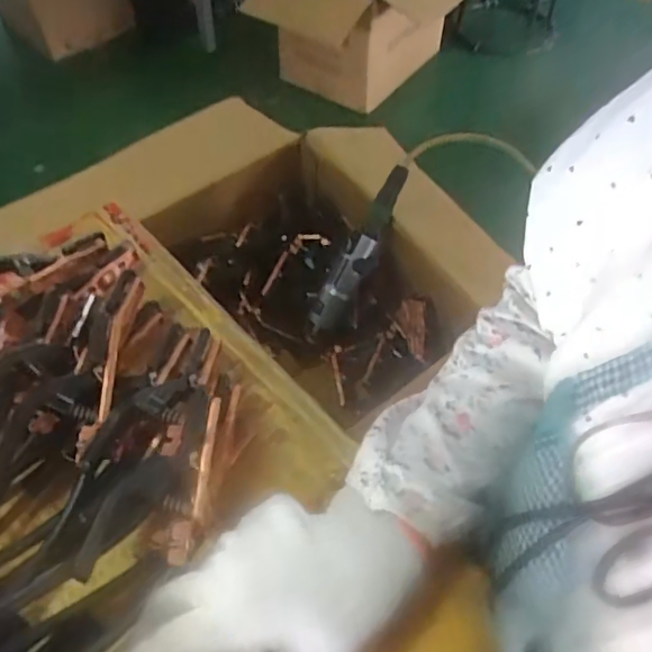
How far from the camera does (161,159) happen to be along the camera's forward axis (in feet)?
2.660

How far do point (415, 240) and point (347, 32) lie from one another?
104.7 cm

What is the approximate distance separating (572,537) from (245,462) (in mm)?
219

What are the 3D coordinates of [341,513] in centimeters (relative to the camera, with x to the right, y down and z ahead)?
(0.8, 9.6, 32.4)

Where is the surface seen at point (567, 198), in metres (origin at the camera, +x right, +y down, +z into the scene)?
(0.125, -0.066, 0.326)

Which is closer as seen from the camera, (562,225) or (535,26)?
(562,225)

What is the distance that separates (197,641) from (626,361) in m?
0.232

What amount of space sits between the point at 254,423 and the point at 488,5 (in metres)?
1.877

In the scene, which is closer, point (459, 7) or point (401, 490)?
point (401, 490)

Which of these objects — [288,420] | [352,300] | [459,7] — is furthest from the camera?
[459,7]

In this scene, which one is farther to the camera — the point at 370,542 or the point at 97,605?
the point at 97,605

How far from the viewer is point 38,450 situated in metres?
0.398

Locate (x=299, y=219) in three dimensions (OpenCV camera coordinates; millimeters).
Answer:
(-37, -148, 878)

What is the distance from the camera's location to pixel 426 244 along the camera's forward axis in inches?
31.49

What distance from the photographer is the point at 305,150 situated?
0.810m

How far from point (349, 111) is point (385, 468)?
72.07 inches

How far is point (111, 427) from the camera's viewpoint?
15.11 inches

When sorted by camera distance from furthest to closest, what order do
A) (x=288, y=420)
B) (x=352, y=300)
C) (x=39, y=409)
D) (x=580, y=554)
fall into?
(x=352, y=300), (x=288, y=420), (x=39, y=409), (x=580, y=554)

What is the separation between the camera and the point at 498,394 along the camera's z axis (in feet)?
1.208

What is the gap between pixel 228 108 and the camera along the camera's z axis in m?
0.829

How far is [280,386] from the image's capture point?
1.520 feet

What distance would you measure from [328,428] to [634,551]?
226 mm

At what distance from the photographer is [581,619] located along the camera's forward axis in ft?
0.879
